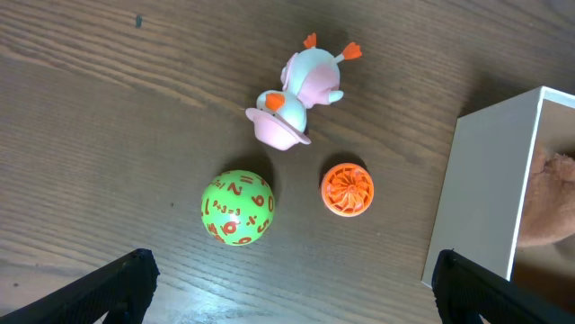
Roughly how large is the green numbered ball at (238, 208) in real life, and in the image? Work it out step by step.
Physical span ≈ 6.2 cm
Endpoints: (238, 170), (238, 245)
Span in pixels = 245 − 170 = 75 px
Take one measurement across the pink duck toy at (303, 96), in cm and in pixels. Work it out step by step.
Physical span ≈ 10.9 cm
Endpoints: (265, 142), (338, 54)
Span in pixels = √((338 − 265)² + (142 − 54)²) = 114 px
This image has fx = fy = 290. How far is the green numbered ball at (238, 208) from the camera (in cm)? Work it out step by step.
Distance from the camera = focal length × physical span ÷ span in pixels = 290 × 6.2 ÷ 75 = 24.0 cm
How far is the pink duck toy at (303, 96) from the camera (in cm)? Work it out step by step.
Distance from the camera = focal length × physical span ÷ span in pixels = 290 × 10.9 ÷ 114 = 27.7 cm
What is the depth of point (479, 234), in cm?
24.3
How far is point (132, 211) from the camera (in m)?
0.286
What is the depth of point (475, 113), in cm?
29.8
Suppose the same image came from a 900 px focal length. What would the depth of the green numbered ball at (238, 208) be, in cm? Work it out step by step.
Distance from the camera = focal length × physical span ÷ span in pixels = 900 × 6.2 ÷ 75 = 74.4 cm
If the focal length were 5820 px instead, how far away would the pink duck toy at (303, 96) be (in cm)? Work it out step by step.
Distance from the camera = focal length × physical span ÷ span in pixels = 5820 × 10.9 ÷ 114 = 556.5 cm
